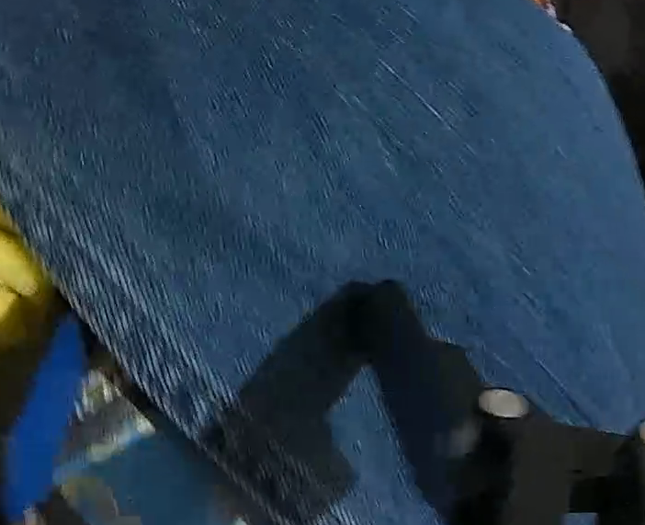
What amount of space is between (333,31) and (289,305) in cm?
6.4

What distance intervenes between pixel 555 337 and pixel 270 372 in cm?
8.6

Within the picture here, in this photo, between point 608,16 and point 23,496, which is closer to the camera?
point 23,496

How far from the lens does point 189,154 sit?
0.352ft

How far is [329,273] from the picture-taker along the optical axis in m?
0.12

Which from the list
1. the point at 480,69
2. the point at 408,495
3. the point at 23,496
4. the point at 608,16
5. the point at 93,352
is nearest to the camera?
the point at 23,496

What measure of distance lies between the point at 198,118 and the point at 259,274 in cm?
3.4

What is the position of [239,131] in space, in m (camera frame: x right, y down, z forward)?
(-0.017, -0.027, 0.113)

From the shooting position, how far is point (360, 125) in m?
0.12

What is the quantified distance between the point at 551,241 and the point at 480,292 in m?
0.03

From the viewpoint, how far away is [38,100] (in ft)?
0.32

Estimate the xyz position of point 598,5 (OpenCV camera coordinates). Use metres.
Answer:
(0.157, -0.129, 0.260)

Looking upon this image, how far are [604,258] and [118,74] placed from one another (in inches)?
6.02

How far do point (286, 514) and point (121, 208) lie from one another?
6.9 centimetres

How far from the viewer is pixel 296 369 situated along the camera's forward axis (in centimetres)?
11.2

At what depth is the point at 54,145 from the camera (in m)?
0.10

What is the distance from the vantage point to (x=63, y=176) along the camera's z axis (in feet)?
0.32

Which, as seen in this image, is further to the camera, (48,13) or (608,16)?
(608,16)

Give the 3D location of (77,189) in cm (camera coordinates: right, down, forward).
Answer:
(-4.6, -1.3, 9.9)

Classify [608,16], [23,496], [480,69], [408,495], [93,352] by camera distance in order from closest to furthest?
[23,496] < [93,352] < [408,495] < [480,69] < [608,16]

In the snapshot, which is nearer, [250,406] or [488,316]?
[250,406]

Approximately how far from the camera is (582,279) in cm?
16.0

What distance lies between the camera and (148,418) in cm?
10.2
